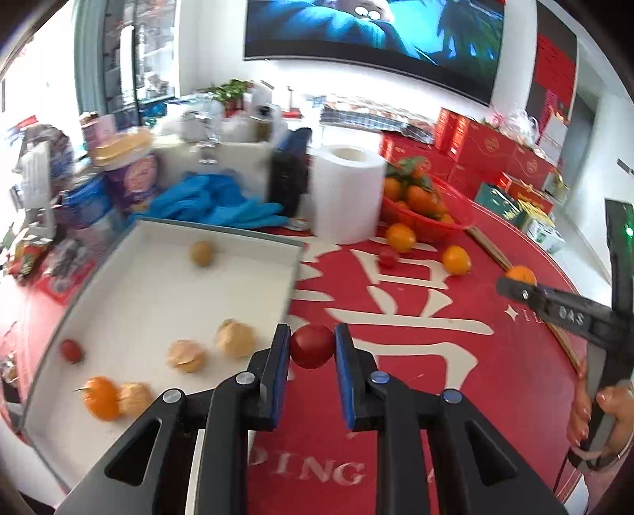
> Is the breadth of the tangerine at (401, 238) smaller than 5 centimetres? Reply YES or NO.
YES
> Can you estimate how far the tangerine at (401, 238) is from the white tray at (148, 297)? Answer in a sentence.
Measured in 3D, the distance from the white tray at (148, 297) to the tangerine at (401, 238) is 27.9 centimetres.
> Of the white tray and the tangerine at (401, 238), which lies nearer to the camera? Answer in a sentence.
Of the two, the white tray and the tangerine at (401, 238), the one nearest the camera is the white tray.
